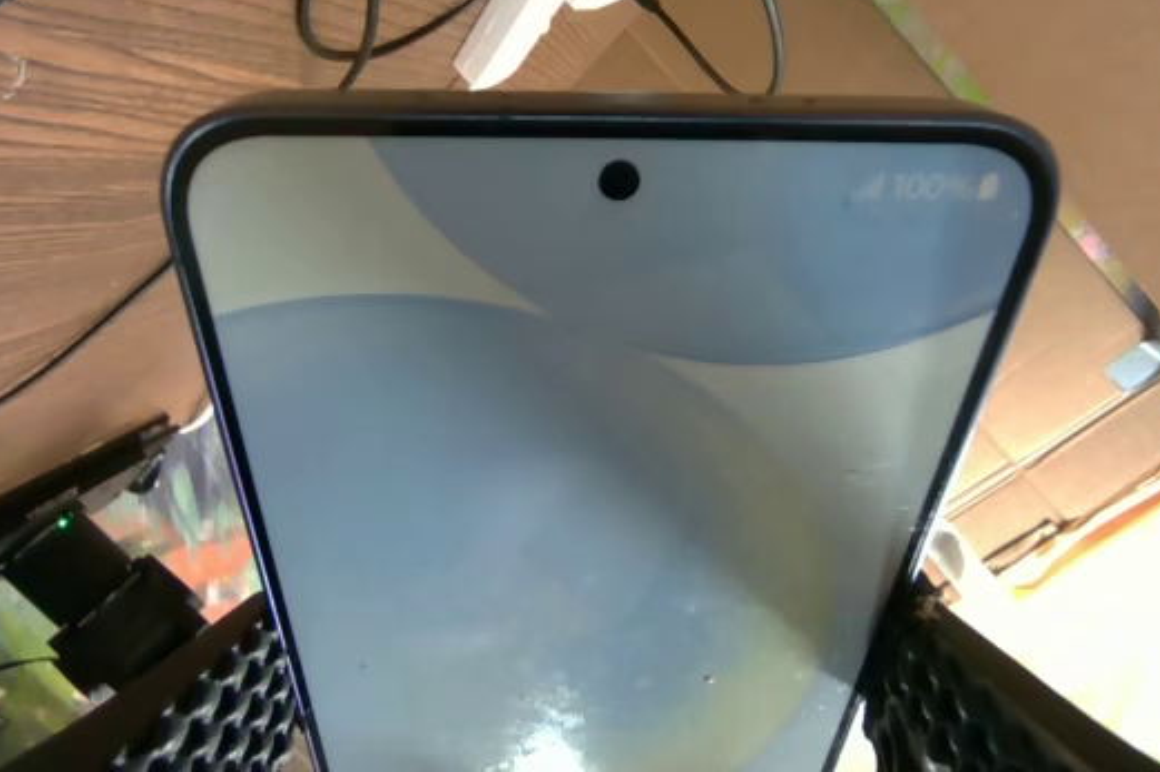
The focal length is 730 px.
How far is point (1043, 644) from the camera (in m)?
0.96
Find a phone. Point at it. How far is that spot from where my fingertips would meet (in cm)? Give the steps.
Where the fingertips would meet: pixel (547, 629), depth ≈ 9.5 cm
Phone: pixel (604, 325), depth ≈ 6.5 cm
Forward = object depth − fingertip depth = 6.5 − 9.5 = -3.0 cm
Right of the fingertips ≈ 0.5 cm
Down from the fingertips ≈ -3.8 cm
Straight-line distance = √(forward² + right² + down²) = √((-3.0)² + 0.5² + (-3.8)²) = 4.9 cm
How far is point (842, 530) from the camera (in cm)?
7.7
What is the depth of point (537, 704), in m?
0.09
